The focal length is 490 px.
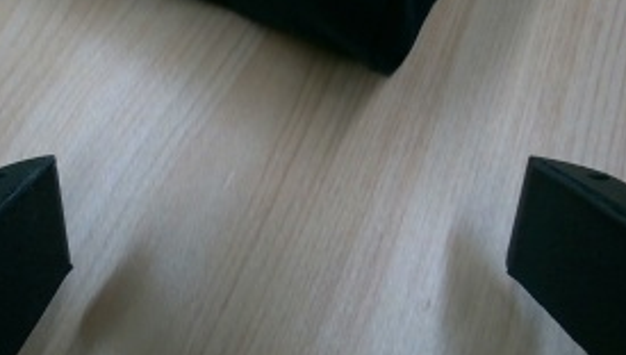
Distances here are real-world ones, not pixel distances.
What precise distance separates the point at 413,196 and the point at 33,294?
3.19 inches

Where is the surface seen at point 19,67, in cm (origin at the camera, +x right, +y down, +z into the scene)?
(-7.8, -3.0, 12.2)

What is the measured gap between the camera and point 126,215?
0.356 ft

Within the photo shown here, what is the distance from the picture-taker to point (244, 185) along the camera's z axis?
0.11 meters

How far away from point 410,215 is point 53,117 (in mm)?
90

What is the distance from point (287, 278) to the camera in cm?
10.6

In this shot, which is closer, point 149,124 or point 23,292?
point 23,292

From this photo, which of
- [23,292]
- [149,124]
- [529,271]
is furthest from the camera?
[149,124]

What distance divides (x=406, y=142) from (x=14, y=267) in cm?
8.8

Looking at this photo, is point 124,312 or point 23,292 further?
point 124,312

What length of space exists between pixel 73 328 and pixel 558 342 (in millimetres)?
99

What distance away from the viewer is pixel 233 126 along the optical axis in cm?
12.0

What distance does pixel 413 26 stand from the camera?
0.12m

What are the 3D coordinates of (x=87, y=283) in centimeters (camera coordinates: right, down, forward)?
(-4.9, 2.3, 10.2)

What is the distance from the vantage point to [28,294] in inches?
2.87

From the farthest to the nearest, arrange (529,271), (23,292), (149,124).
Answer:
1. (149,124)
2. (529,271)
3. (23,292)

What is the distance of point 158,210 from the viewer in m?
0.11

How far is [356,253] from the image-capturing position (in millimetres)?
110

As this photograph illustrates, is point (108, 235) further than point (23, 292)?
Yes

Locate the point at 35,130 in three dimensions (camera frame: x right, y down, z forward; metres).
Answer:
(-0.069, -0.012, 0.115)

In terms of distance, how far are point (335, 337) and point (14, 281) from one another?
0.06 meters

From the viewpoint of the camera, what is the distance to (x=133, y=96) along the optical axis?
121 millimetres

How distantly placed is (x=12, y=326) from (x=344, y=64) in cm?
9.6
